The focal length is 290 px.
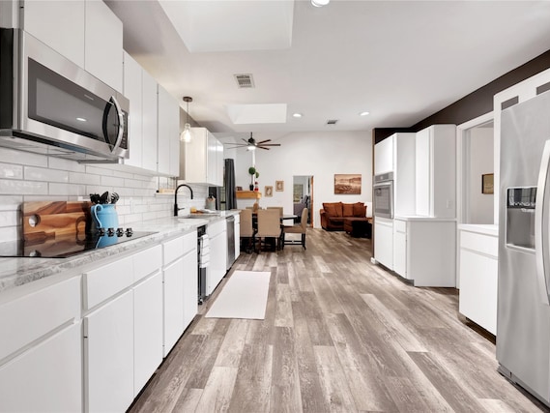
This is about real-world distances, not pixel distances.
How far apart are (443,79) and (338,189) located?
726cm

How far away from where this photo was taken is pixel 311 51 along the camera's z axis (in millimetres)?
2569

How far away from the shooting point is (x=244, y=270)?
15.0 feet

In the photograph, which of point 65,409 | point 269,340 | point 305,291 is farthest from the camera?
point 305,291

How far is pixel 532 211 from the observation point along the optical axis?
1.78 m

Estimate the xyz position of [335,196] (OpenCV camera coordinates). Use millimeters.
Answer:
(2179, -346, 10491)

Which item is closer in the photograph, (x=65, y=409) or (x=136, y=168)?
(x=65, y=409)

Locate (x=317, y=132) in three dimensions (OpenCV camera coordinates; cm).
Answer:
(150, -263, 1037)

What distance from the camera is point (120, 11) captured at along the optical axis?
6.47 ft

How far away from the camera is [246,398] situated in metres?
1.61

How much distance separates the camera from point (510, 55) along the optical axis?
2732 mm

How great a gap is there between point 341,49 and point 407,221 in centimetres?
245

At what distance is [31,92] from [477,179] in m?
4.90

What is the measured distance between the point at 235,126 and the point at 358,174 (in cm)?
643

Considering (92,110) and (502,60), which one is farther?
(502,60)

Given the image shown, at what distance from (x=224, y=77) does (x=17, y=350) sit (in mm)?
2967

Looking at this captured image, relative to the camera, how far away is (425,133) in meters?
4.14

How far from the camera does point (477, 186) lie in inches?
164

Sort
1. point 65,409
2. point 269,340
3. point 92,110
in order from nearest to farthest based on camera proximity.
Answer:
point 65,409, point 92,110, point 269,340

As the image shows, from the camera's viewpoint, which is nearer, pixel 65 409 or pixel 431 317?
pixel 65 409

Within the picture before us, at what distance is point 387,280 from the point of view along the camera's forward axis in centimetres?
411

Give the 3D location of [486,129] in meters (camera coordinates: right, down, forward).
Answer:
(3.06, -1.12, 4.32)

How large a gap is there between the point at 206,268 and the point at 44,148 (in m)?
1.94
